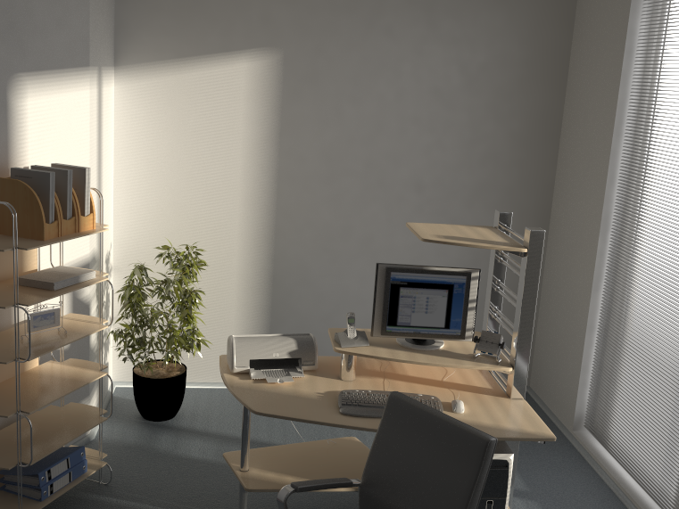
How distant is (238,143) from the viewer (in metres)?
5.22

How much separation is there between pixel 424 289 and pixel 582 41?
2.35 meters

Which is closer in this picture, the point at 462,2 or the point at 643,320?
the point at 643,320

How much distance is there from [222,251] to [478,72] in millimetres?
2110

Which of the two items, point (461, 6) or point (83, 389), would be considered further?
point (461, 6)

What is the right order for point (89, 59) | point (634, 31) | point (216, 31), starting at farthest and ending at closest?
point (216, 31) > point (634, 31) > point (89, 59)

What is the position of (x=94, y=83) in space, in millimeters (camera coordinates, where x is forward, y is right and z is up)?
(4398, -1347, 942)

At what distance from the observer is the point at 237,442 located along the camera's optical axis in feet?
15.7

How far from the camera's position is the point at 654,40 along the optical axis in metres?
4.49

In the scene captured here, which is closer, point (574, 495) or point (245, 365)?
point (245, 365)

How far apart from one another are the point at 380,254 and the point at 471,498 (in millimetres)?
3001

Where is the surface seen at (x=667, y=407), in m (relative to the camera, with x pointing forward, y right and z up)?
(4.07, 1.71, -0.80)

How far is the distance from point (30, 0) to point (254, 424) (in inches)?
108

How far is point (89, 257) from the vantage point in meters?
4.49

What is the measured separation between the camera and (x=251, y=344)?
3.91m

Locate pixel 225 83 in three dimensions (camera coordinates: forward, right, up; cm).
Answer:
(512, -74, 111)

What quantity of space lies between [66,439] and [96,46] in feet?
6.94

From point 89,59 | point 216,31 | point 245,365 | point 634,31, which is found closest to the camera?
point 245,365

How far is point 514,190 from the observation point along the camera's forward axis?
551 cm

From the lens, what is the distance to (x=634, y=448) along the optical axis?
440 cm

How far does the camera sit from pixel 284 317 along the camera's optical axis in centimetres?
553

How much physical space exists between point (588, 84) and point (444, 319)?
6.90 ft

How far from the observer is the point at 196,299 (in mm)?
4965
